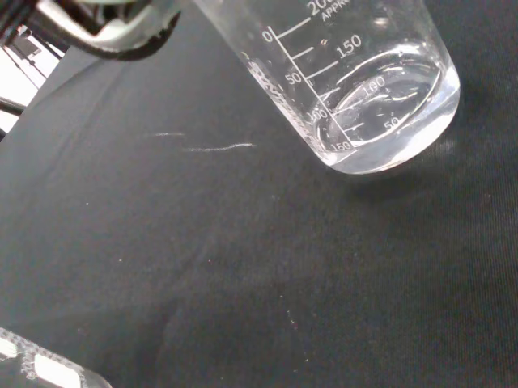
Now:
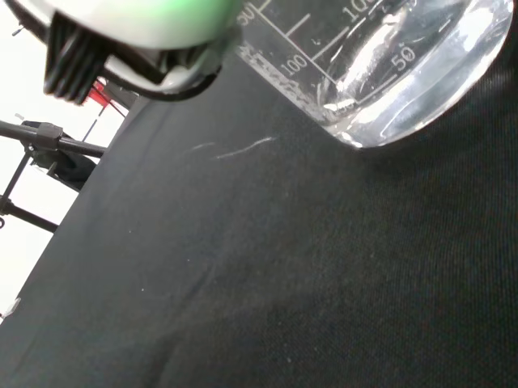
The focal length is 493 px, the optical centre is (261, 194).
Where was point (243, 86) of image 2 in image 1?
[209, 85]
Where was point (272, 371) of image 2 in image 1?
[278, 330]
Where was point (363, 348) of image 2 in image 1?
[353, 316]
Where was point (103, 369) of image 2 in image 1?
[87, 327]
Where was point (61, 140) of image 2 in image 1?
out of view
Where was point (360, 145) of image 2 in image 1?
[341, 170]
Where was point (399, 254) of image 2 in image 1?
[377, 256]
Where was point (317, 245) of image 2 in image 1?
[308, 242]
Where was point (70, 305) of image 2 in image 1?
[17, 268]
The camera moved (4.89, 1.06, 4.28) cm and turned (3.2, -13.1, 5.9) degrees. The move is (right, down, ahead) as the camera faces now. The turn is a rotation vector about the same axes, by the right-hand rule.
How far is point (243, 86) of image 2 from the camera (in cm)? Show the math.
In image 1: (209, 85)
Lens distortion: small
Without the rotation = (209, 85) rotated by (-3.2, 13.1, -5.9) degrees = (313, 114)
Parallax in x = 313 - 243 = 70 px
Pixels from centre = 313 - 261 = 52 px
Depth = (focal length * move right - pixels from centre * move ahead) / parallax = (493 * 4.89 - 52 * 4.28) / 70 = (2410.77 - 222.56) / 70 = 2188.21 / 70 = 31.3 cm
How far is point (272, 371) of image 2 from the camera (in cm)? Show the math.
In image 1: (278, 330)
Lens distortion: small
Without the rotation = (278, 330) rotated by (-3.2, 13.1, -5.9) degrees = (411, 357)
Parallax in x = 411 - 272 = 139 px
Pixels from centre = 411 - 261 = 150 px
Depth = (focal length * move right - pixels from centre * move ahead) / parallax = (493 * 4.89 - 150 * 4.28) / 139 = (2410.77 - 642) / 139 = 1768.77 / 139 = 12.7 cm
